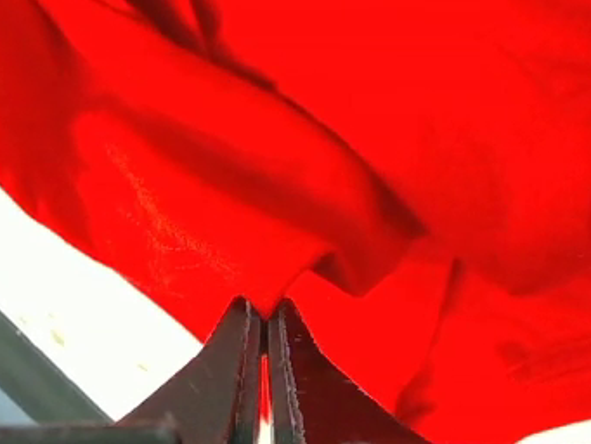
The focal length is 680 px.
(1) What is the depth value of pixel column 590, row 306?
A) 17 cm
B) 42 cm
C) 27 cm
Solution: A
(2) Along the viewing direction, how far away is pixel column 434, row 332?
A) 20 cm
B) 42 cm
Solution: A
(3) How far from the camera would you say pixel column 519, row 104 is?
A) 14 cm
B) 23 cm
Solution: A
(4) How far away does pixel column 463, row 332 sit from the point where this was shot?
A) 41 cm
B) 19 cm
C) 86 cm
D) 9 cm
Solution: B
(5) Pixel column 191, row 113 is how far from the camera?
A) 11 cm
B) 17 cm
Solution: B
(6) Find the depth of pixel column 338, row 198.
A) 8 cm
B) 5 cm
C) 16 cm
D) 2 cm
Solution: C
(7) What is the depth value of pixel column 19, row 358?
A) 44 cm
B) 24 cm
Solution: A
